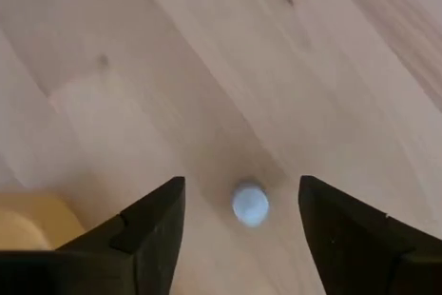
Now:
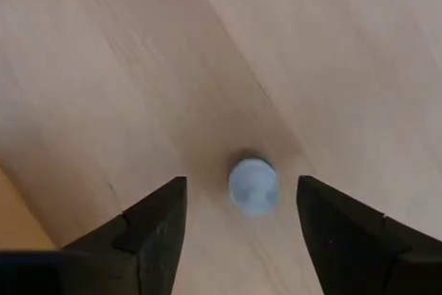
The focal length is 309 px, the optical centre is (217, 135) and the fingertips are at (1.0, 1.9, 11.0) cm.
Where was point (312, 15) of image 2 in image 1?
[282, 73]
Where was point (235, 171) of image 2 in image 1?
[235, 195]
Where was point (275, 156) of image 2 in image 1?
[265, 181]
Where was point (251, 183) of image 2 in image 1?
[247, 201]
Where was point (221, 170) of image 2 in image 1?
[225, 194]
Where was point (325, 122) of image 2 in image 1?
[301, 153]
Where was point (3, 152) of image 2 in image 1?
[69, 192]
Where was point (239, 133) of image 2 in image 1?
[237, 165]
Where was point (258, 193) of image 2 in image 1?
[252, 208]
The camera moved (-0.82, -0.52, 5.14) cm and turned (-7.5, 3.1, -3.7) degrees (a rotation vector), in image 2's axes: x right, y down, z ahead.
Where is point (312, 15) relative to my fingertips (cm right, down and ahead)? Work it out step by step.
Match in image 1: (282, 73)
Lens distortion: small
Without the rotation = (282, 73) rotated by (7.5, -3.1, 3.7) degrees = (272, 34)
Parallax in x = 272 − 312 = -40 px
Pixels from centre = 272 − 217 = 55 px
Depth = (focal length × move right − pixels from centre × move ahead) ÷ parallax = (309 × (-0.82) − 55 × 5.14) ÷ (-40) = (-253.38 − 282.7) ÷ (-40) = -536.08 ÷ (-40) = 13.4 cm
Right of the camera = (x − centre x) × depth ÷ focal length = (312 − 217) × 13.4 ÷ 309 = 4.1 cm
Down from the camera = (y − centre y) × depth ÷ focal length = (15 − 135) × 13.4 ÷ 309 = -5.2 cm
Offset = (right, down, depth) − fingertips = (4.1, -5.2, 13.4) − (1.0, 1.9, 11.0) = (3.1, -7.1, 2.4) cm
Is that point where the fingertips would close? no
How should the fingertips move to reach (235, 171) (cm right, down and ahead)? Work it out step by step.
Match in image 1: (235, 195)
Lens distortion: small
Without the rotation = (235, 195) rotated by (7.5, -3.1, 3.7) degrees = (216, 154)
Parallax in x = 216 − 235 = -19 px
Pixels from centre = 216 − 217 = -1 px
Depth = (focal length × move right − pixels from centre × move ahead) ÷ parallax = (309 × (-0.82) − (-1) × 5.14) ÷ (-19) = (-253.38 − (-5.14)) ÷ (-19) = -248.24 ÷ (-19) = 13.1 cm
Right of the camera = (x − centre x) × depth ÷ focal length = (235 − 217) × 13.1 ÷ 309 = 0.8 cm
Down from the camera = (y − centre y) × depth ÷ focal length = (171 − 135) × 13.1 ÷ 309 = 1.5 cm
Offset = (right, down, depth) − fingertips = (0.8, 1.5, 13.1) − (1.0, 1.9, 11.0) = (-0.2, -0.4, 2.1) cm
Is that point where the fingertips would close? no
